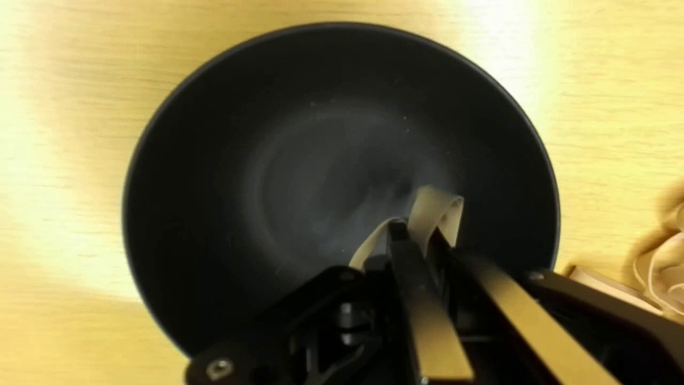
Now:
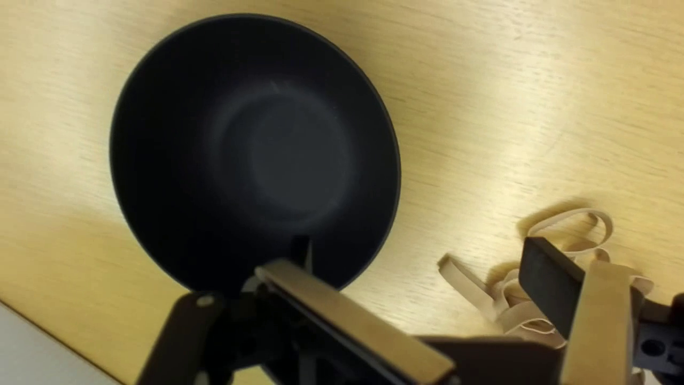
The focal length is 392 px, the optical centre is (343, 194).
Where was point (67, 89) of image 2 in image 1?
[33, 176]
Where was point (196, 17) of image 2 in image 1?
[184, 39]
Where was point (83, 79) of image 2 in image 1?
[50, 158]
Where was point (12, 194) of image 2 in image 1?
[2, 320]
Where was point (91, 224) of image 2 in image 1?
[116, 330]
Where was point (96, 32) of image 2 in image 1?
[49, 91]
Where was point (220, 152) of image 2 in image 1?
[263, 209]
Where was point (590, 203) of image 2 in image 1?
out of view
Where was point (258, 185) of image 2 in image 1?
[321, 237]
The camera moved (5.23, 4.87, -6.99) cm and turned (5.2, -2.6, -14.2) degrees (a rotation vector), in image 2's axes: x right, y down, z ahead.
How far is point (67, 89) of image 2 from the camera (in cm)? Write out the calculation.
In image 1: (33, 176)
Lens distortion: small
Corrected for the turn = (33, 176) rotated by (-5.2, 2.6, 14.2) degrees = (72, 141)
Shift in y = 141 - 89 = 52 px
Pixels from centre = 141 - 194 = -53 px
Depth = (focal length · move down - pixels from centre · move ahead) / shift = (392 · 4.87 - (-53) · (-6.99)) / 52 = (1909.04 - 370.47) / 52 = 1538.57 / 52 = 29.6 cm
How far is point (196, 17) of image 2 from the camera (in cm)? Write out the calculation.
In image 1: (184, 39)
Lens distortion: small
Corrected for the turn = (184, 39) rotated by (-5.2, 2.6, 14.2) degrees = (245, 50)
Shift in x = 245 - 196 = 49 px
Pixels from centre = 245 - 343 = -98 px
Depth = (focal length · move right - pixels from centre · move ahead) / shift = (392 · 5.23 - (-98) · (-6.99)) / 49 = (2050.16 - 685.02) / 49 = 1365.14 / 49 = 27.9 cm
